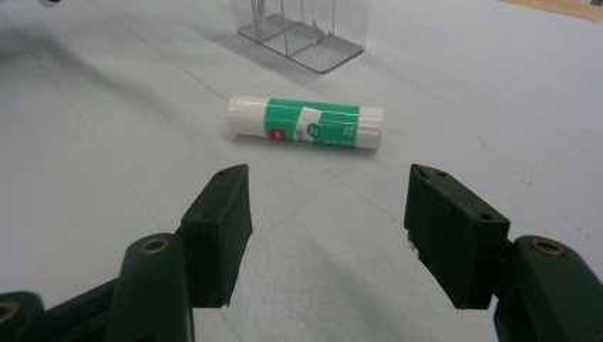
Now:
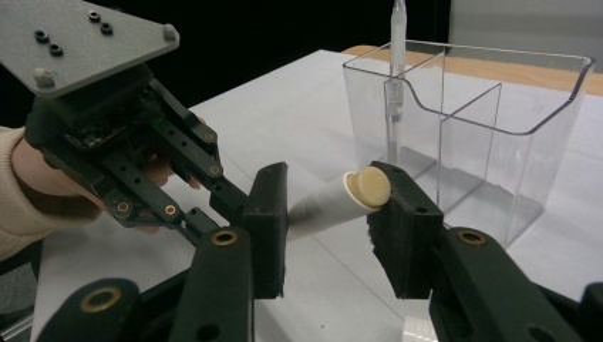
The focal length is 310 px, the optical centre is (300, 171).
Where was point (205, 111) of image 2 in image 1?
out of view
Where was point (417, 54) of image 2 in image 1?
out of view
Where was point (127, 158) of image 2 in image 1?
out of view
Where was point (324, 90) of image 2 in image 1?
out of view
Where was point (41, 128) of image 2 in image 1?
out of view
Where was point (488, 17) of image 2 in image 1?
out of view
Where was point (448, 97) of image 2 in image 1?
out of view
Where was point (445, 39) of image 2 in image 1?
out of view
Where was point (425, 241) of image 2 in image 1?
on the gripper
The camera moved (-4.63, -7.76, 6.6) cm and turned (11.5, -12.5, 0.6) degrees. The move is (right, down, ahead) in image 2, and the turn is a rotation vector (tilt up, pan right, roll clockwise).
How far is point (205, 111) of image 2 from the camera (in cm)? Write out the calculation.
Same point in image 1: out of view, so can't triangulate
Estimated depth ≈ 47.8 cm
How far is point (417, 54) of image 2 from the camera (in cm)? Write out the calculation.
Same point in image 1: out of view, so can't triangulate
Estimated depth ≈ 22.9 cm
